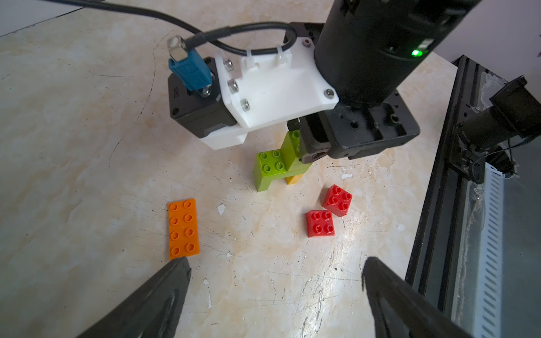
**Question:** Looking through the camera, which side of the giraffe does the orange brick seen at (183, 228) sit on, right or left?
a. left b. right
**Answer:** a.

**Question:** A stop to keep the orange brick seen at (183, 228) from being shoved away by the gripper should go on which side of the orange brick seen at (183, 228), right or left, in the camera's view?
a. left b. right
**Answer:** a.

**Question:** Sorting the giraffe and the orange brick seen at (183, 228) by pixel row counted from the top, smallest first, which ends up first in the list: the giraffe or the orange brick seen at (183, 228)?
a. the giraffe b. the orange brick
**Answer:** a.

